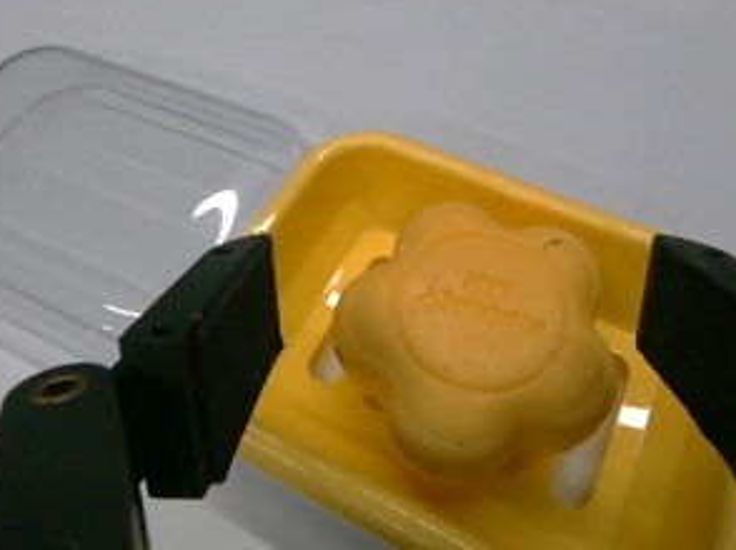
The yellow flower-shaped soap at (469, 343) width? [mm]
58 millimeters
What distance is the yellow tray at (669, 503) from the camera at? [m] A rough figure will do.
0.12 meters
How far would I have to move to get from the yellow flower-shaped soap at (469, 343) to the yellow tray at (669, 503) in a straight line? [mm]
61 millimeters
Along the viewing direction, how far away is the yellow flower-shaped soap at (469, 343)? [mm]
113 millimeters
